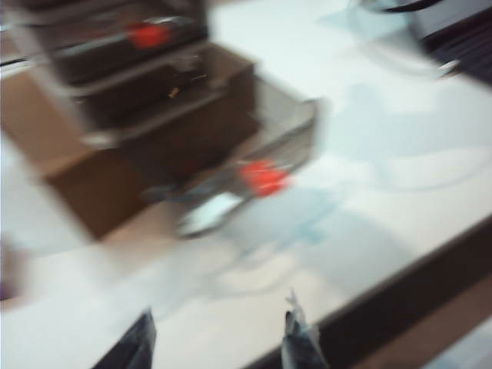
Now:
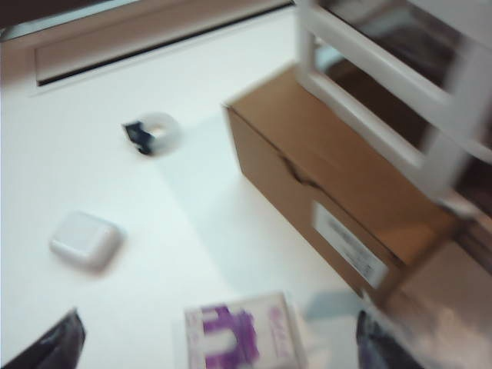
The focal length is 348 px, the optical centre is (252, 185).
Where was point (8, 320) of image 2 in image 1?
out of view
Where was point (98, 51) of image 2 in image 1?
out of view
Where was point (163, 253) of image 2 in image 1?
out of view
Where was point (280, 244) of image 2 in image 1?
[44, 215]
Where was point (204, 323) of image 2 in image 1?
out of view
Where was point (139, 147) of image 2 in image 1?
out of view
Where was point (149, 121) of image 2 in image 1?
out of view
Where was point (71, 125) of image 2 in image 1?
out of view
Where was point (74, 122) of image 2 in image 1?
out of view
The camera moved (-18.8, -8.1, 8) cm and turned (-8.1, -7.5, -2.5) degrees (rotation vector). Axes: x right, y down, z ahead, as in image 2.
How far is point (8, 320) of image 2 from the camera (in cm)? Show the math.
Match in image 1: out of view, so can't triangulate
Estimated depth ≈ 28.9 cm
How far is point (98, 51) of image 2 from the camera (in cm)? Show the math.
Match in image 1: out of view, so can't triangulate
Estimated depth ≈ 49.9 cm
